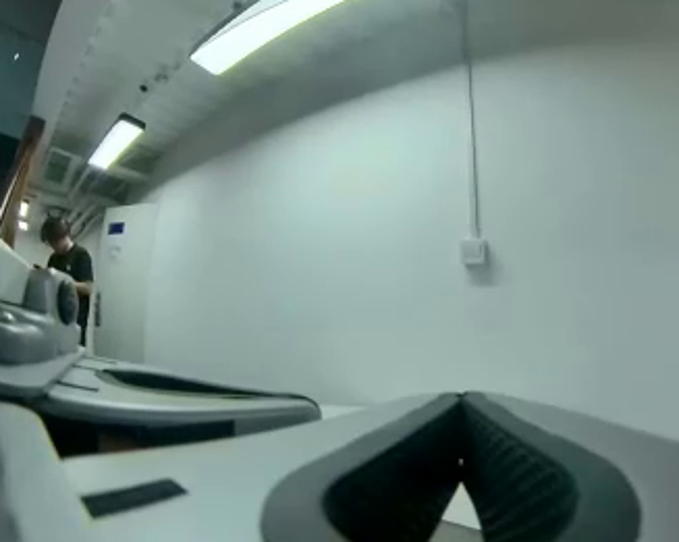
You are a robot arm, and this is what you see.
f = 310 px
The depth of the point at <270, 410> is 134 millimetres.
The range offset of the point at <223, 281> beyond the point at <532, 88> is 1138 millimetres.
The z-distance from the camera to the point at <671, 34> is 516 millimetres.
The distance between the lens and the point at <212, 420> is 116 millimetres.
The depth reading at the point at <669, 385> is 558 millimetres.
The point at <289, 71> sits 1903 millimetres from the camera.
